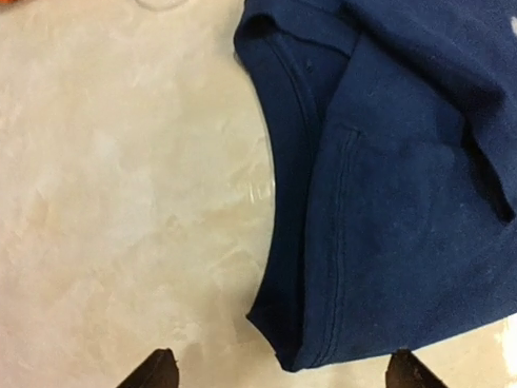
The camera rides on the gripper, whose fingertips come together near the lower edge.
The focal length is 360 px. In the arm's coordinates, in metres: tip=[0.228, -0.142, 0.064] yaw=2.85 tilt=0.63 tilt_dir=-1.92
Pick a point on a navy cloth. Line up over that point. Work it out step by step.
Navy cloth: at (448, 177)
Going straight down, the gripper lands at: (276, 330)
Gap right in the image ~ 0.082 m
Gap up in the image ~ 0.068 m
Image right, in the arm's axes = (cos(yaw), sin(yaw)) = (cos(2.85), sin(2.85)) = (-0.958, 0.287)
Image up, in the arm's axes = (-sin(yaw), cos(yaw)) = (-0.287, -0.958)
Move = gap right * image right + gap up * image up = 0.082 * (-0.958, 0.287) + 0.068 * (-0.287, -0.958) = (-0.098, -0.042) m
Target = tip + move = (0.228, -0.142) + (-0.098, -0.042) = (0.130, -0.184) m
Length of the move = sqrt((-0.098)**2 + (-0.042)**2) = 0.107 m
Already lined up (within 0.02 m)? 0.107 >= 0.02, so no
